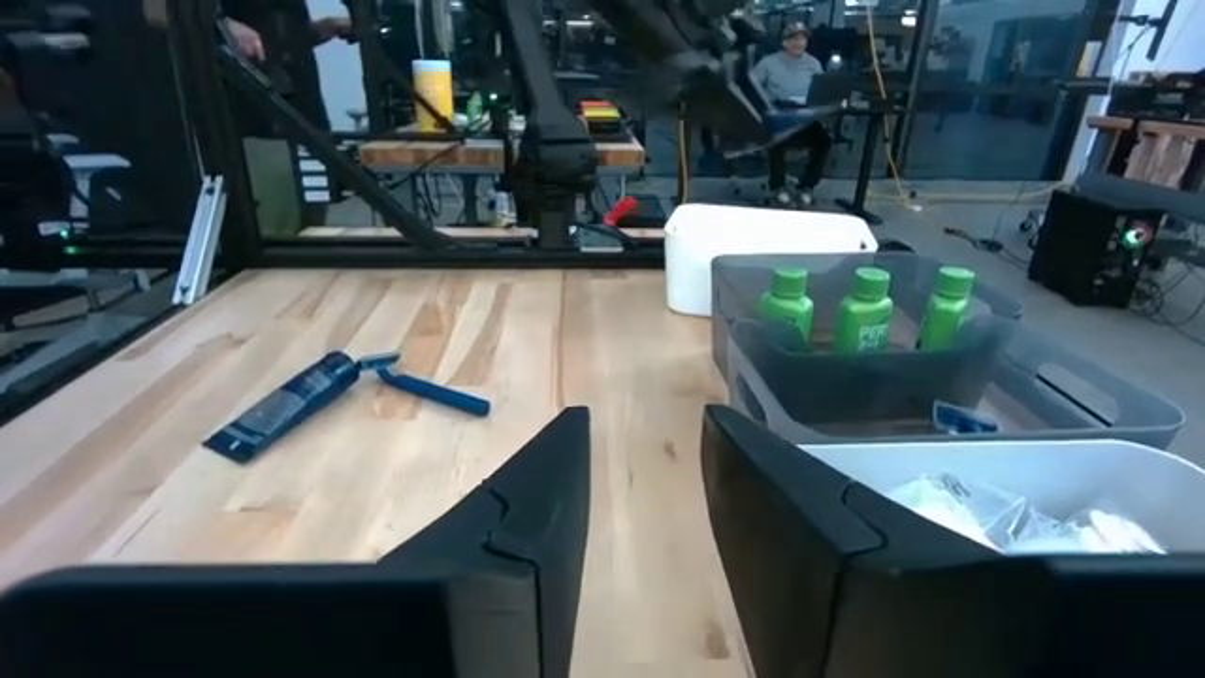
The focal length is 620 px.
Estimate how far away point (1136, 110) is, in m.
3.29
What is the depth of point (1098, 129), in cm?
333.7
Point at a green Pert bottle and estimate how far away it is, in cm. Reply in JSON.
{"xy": [784, 304], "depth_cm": 41.6}
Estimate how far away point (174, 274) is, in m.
0.69
